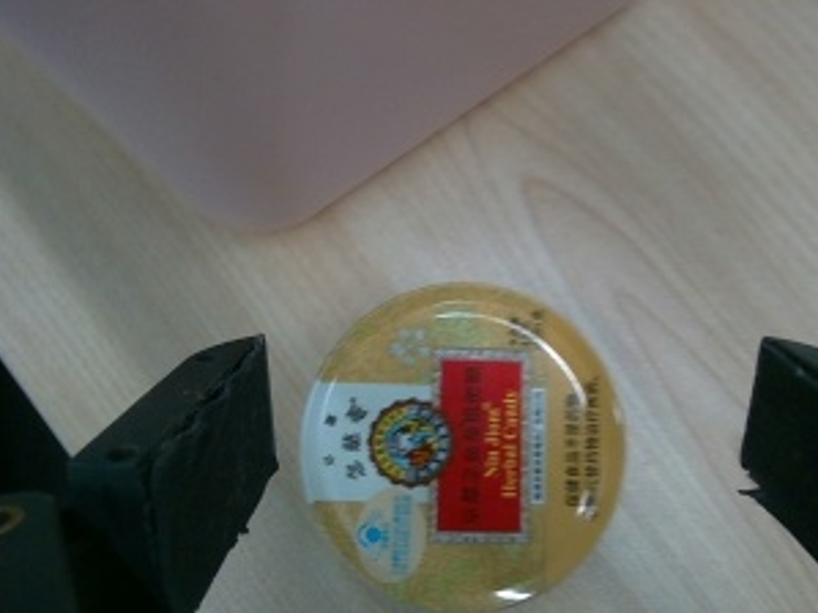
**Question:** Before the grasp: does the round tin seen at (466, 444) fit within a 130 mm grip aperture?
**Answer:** yes

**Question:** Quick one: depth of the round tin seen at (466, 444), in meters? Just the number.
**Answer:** 0.126

